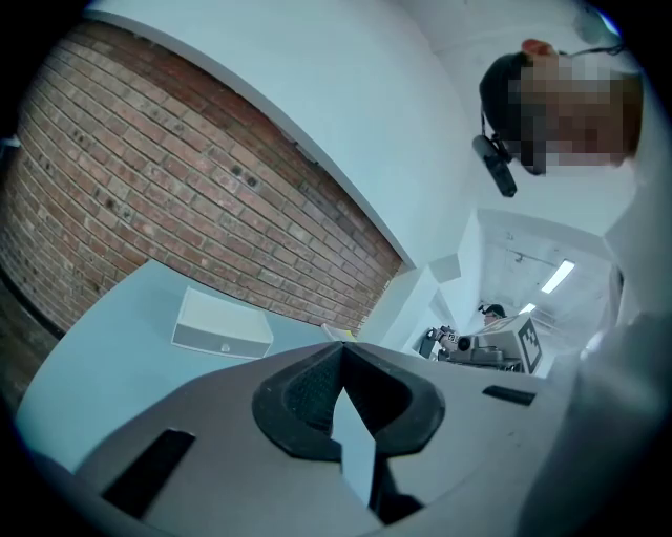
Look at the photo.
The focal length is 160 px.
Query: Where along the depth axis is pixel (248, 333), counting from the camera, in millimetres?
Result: Approximately 359 millimetres.
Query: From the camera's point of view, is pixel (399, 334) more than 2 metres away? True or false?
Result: false
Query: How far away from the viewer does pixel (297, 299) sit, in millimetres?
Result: The depth is 776 millimetres.
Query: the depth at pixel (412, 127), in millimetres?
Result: I'd estimate 668 millimetres.
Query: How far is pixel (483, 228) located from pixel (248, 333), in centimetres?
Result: I'd say 328.9 centimetres.
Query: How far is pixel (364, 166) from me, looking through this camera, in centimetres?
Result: About 59.9 centimetres from the camera.
